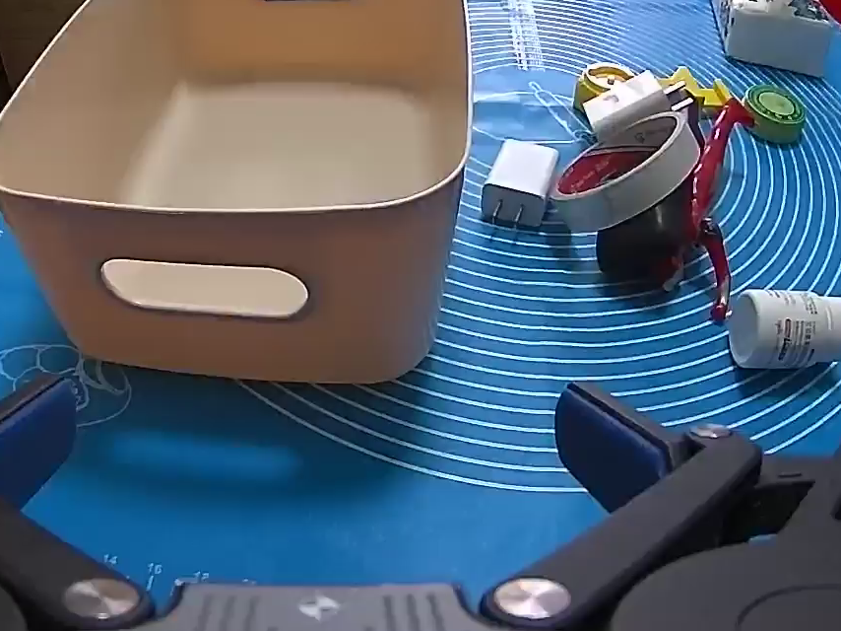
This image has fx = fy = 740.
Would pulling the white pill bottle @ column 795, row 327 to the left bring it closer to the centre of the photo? yes
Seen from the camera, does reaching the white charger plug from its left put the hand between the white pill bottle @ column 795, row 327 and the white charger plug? no
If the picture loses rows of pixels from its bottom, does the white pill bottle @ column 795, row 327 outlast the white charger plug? no
